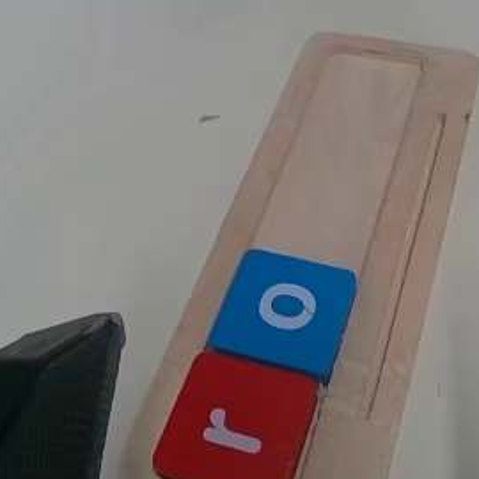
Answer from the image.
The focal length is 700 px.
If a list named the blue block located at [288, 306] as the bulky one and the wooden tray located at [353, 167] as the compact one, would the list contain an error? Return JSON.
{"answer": "yes"}
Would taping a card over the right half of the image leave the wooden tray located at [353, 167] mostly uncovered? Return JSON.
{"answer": "no"}
